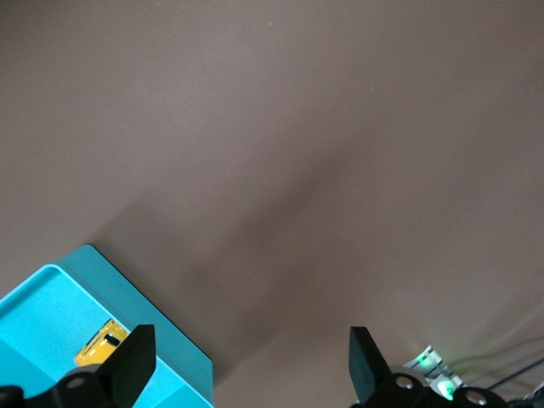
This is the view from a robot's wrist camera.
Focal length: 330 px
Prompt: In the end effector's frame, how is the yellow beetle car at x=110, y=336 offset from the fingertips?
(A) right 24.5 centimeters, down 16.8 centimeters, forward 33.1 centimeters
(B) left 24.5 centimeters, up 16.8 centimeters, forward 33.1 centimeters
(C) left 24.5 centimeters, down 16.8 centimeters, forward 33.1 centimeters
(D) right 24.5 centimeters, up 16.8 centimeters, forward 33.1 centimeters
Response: C

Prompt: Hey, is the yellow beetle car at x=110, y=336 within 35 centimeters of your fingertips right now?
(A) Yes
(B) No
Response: B

